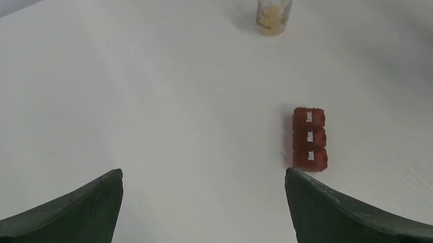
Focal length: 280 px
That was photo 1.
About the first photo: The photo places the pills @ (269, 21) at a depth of 0.432 m.
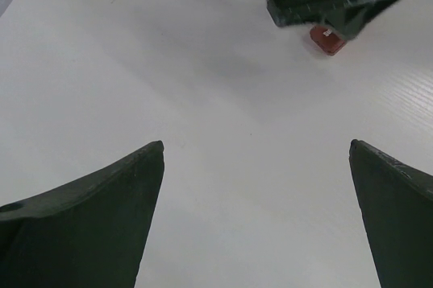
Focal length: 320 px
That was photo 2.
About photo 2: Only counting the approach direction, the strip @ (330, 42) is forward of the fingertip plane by 0.206 m.
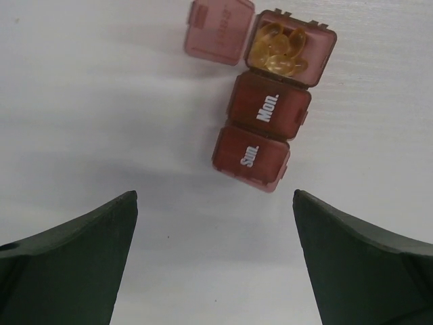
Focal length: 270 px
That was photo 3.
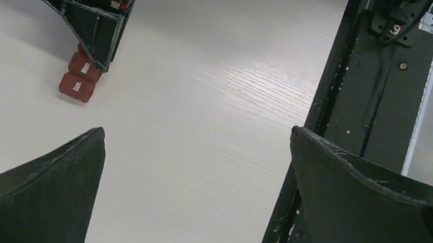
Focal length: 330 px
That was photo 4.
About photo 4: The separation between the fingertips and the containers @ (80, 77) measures 0.309 m.
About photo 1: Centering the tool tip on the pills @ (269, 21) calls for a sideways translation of 0.101 m to the right.
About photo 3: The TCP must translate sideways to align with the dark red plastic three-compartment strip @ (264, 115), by 0.026 m to the right.
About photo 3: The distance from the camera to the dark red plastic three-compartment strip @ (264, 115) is 0.138 m.
